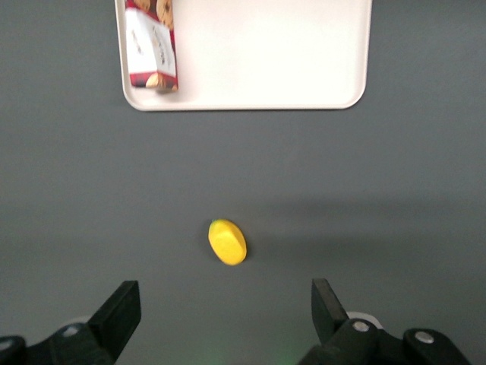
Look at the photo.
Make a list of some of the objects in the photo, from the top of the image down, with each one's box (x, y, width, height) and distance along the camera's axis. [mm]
1. white tray: [115, 0, 257, 111], 451 mm
2. red white cookie box: [125, 0, 53, 92], 394 mm

